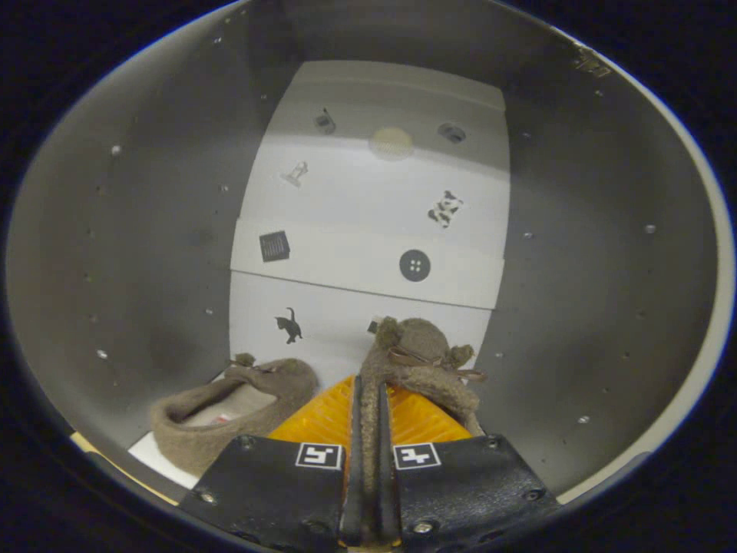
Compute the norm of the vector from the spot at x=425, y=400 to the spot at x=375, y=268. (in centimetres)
20.3 cm.
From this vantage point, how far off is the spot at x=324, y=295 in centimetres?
30.0 cm.
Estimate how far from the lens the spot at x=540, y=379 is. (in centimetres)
17.1 cm.
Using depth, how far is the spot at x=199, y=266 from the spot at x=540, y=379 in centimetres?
36.4 cm.
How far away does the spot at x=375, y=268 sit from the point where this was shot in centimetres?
29.8 cm.
